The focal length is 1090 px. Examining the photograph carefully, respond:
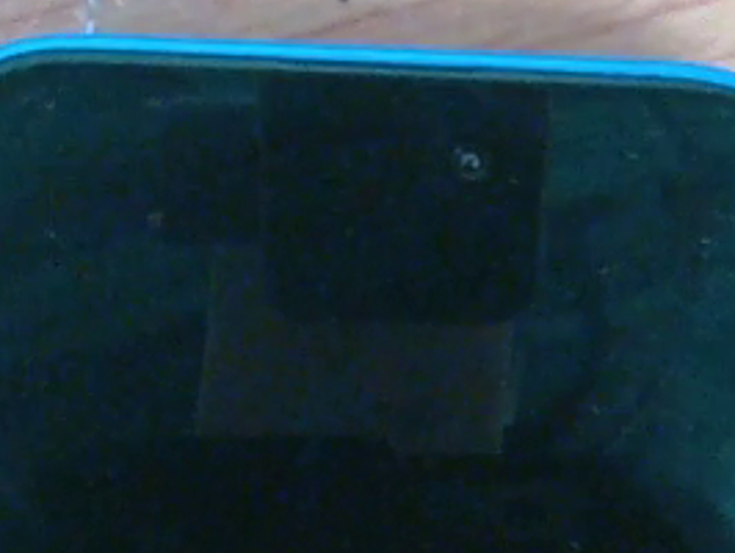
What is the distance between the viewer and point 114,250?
8.2 centimetres

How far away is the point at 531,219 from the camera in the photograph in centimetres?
8.4

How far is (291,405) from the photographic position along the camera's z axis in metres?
0.084

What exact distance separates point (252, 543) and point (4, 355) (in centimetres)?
2.4

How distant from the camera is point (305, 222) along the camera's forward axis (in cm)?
8.3

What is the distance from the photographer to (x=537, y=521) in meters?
0.086

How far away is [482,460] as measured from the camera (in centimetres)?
8.5

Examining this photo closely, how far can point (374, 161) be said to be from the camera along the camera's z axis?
0.271ft

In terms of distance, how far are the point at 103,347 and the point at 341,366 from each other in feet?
0.060

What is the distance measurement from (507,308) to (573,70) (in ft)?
0.061

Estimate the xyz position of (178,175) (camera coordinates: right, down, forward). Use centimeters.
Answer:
(-1.4, -0.7, 8.1)

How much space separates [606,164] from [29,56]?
44 mm

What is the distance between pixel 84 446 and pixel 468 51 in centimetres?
4.5

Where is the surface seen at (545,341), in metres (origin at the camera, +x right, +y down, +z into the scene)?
(0.014, 0.005, 0.085)

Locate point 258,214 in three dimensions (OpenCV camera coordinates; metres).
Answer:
(-0.008, -0.005, 0.082)

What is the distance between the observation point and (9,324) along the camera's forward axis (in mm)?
81

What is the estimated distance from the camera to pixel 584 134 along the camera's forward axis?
0.083 m

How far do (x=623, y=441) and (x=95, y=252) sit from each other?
4.4 cm
